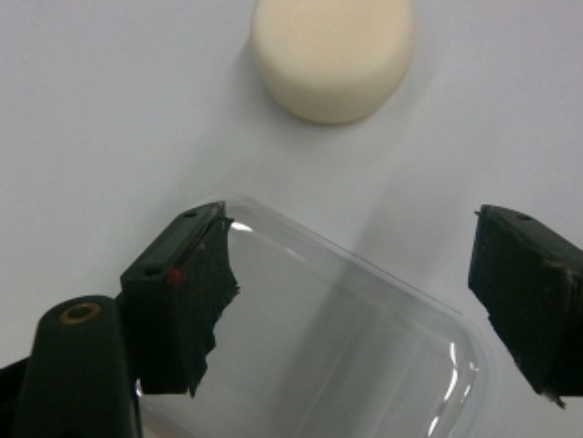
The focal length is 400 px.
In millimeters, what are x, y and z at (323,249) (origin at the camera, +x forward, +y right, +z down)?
(169, 14, 13)

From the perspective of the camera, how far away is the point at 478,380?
5.91 inches

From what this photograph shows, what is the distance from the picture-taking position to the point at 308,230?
17.2cm

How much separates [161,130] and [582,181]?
189 millimetres

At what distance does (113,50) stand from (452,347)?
0.213m

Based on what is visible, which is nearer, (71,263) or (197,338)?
(197,338)

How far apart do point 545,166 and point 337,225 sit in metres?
0.092

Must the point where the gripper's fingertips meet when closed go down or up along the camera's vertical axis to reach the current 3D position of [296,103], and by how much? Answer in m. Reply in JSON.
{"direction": "up", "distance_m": 0.054}

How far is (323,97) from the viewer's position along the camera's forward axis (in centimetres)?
15.1

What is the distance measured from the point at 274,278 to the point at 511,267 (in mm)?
105

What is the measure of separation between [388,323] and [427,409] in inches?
1.40

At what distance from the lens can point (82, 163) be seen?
0.196m

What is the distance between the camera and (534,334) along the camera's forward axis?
0.240 feet

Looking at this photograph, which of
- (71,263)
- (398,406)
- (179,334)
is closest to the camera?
(179,334)

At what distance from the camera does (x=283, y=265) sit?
171 millimetres

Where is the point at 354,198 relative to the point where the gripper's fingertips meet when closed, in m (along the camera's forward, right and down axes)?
(0.059, 0.011, -0.017)

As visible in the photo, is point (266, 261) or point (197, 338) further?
point (266, 261)

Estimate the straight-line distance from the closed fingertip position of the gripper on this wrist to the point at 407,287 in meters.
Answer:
0.061

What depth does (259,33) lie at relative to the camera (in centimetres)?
15.4

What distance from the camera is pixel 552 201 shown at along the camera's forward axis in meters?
0.158

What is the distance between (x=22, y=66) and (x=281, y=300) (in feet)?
0.596

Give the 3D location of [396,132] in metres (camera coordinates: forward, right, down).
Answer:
(0.174, 0.047, -0.039)

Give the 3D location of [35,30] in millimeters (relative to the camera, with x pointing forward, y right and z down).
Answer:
(216, -135, -100)

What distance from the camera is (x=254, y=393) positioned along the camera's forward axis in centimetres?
16.3

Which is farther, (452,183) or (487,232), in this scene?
(452,183)

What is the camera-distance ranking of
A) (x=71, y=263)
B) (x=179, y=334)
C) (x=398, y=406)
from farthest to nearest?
(x=71, y=263)
(x=398, y=406)
(x=179, y=334)

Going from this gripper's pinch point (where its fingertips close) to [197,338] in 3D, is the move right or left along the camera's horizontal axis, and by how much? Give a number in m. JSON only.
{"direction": "left", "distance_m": 0.035}
